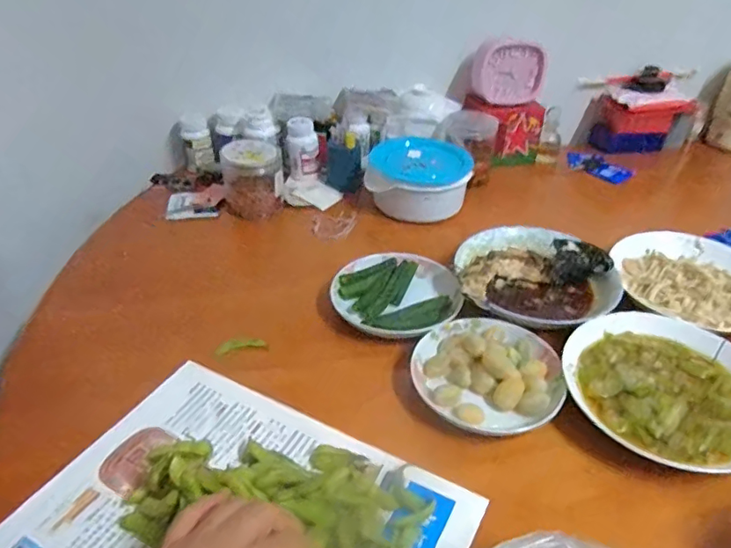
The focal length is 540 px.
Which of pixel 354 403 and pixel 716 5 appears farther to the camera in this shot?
pixel 716 5

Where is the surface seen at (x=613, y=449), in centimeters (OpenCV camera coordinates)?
(22.9, 16.2, 47.5)

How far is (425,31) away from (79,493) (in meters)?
1.048

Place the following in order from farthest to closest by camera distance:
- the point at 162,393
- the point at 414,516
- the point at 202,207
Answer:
1. the point at 202,207
2. the point at 162,393
3. the point at 414,516

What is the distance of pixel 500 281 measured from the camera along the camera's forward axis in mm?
673

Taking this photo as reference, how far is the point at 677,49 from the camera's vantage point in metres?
1.131

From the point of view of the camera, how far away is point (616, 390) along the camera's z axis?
520 mm

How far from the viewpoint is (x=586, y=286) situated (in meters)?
0.661

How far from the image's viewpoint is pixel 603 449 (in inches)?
18.80

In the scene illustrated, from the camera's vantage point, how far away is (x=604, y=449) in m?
0.478

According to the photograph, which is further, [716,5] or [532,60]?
[716,5]

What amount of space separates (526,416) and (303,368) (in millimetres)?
245

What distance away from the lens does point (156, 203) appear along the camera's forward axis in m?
0.877

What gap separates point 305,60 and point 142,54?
319mm

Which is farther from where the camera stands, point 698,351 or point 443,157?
point 443,157

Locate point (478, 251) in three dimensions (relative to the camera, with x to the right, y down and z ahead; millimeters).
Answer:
(149, -28, 708)

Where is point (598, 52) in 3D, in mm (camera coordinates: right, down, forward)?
(504, -473, 1185)

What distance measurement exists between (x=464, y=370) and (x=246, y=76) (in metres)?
0.738

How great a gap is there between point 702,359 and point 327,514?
1.413ft

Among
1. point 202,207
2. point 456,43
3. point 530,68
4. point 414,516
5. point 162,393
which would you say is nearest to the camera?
point 414,516

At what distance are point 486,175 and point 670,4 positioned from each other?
1.847 feet

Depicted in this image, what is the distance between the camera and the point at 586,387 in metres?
0.527

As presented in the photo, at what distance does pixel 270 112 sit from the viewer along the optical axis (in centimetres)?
95.0
